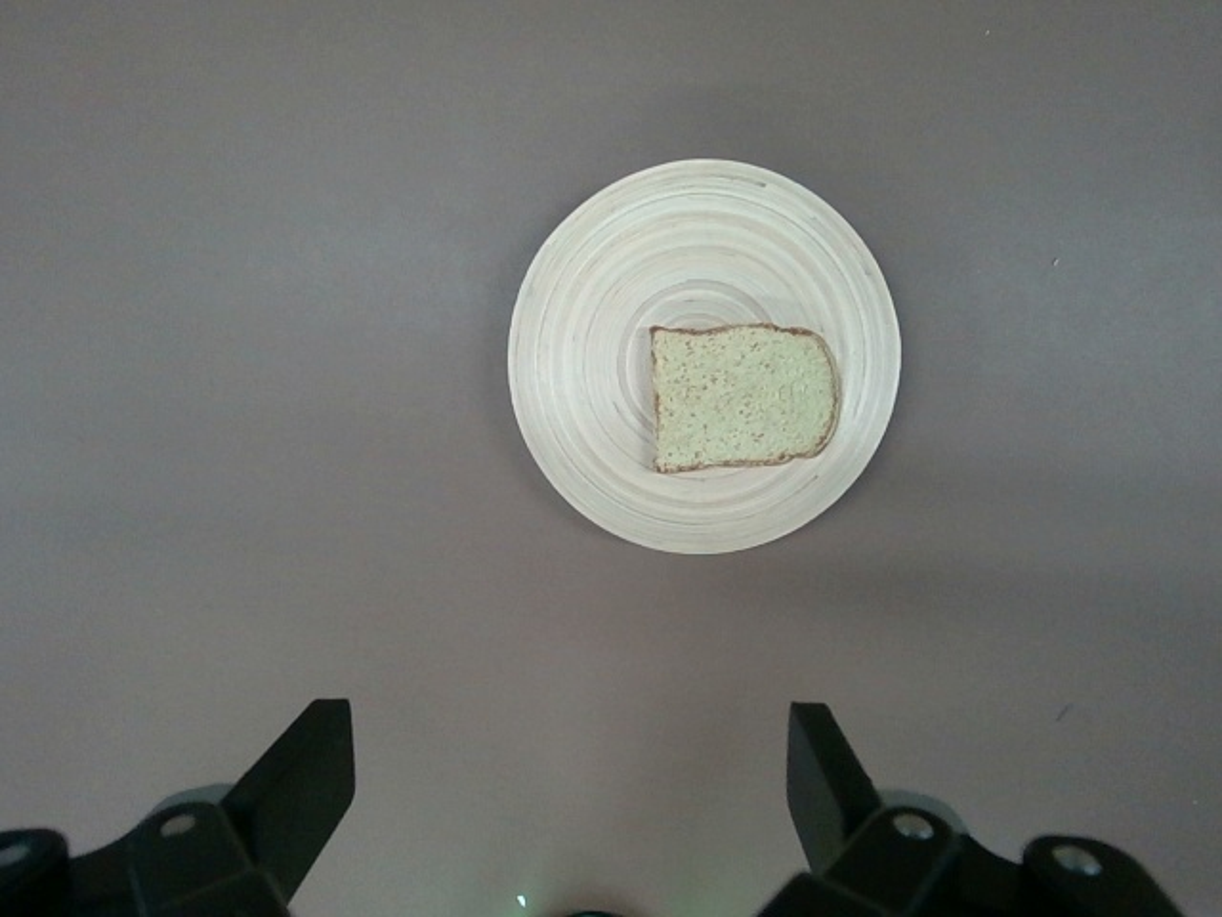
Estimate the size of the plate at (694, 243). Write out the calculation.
Actual size ≈ 30.3 cm
Opposite edges: (704, 161), (704, 553)
Size in the image = 553 − 161 = 392 px
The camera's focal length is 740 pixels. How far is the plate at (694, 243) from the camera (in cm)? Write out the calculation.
Distance = focal length × actual size ÷ size in the image = 740 × 30.3 ÷ 392 = 57.2 cm
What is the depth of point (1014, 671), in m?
0.629
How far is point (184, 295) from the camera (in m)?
0.633
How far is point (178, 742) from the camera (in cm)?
70.0
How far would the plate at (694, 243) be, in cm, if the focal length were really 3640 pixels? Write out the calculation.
Distance = focal length × actual size ÷ size in the image = 3640 × 30.3 ÷ 392 = 281.4 cm
